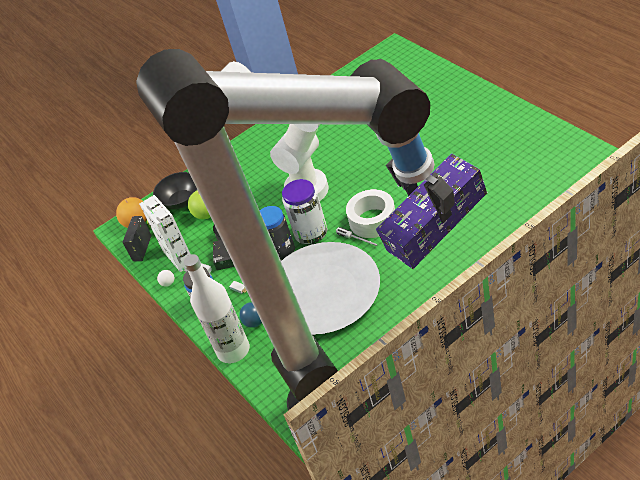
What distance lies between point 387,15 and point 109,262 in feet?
6.15

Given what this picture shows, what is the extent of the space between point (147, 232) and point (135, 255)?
3.04 inches

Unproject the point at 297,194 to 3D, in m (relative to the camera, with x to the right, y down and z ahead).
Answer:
(-0.052, -0.105, 2.027)

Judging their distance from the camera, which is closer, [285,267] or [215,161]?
[215,161]

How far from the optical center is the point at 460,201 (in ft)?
5.21

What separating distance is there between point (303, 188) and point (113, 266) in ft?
5.70

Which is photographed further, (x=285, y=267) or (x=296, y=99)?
(x=285, y=267)

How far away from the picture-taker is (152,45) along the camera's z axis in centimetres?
463.9

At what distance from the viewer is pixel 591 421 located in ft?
8.12

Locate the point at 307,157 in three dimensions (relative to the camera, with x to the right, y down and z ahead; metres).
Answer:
(-0.030, -0.199, 2.125)

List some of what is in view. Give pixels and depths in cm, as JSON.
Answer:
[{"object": "box", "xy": [422, 217], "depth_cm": 156.3}, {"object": "bottle", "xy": [216, 314], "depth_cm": 180.5}]

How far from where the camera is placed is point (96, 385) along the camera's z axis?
10.388 feet

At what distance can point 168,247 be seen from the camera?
2.08 metres

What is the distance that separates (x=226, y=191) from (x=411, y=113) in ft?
1.01

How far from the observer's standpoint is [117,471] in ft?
9.52

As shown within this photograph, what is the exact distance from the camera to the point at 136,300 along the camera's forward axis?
341.1 cm

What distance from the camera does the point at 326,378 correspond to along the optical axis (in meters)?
1.67
